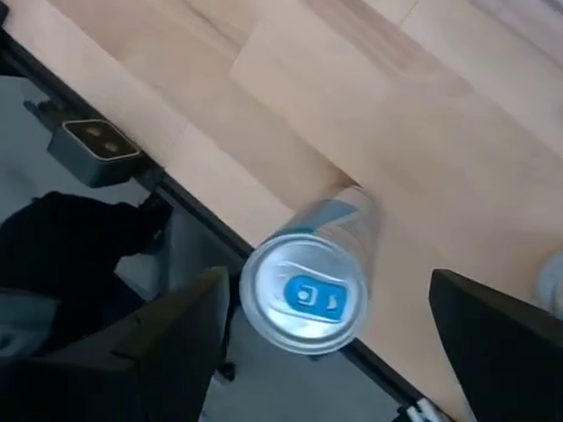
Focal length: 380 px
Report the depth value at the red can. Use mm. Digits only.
Not in view.

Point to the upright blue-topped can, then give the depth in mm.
(303, 293), 159 millimetres

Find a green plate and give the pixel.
Can't see any green plate.

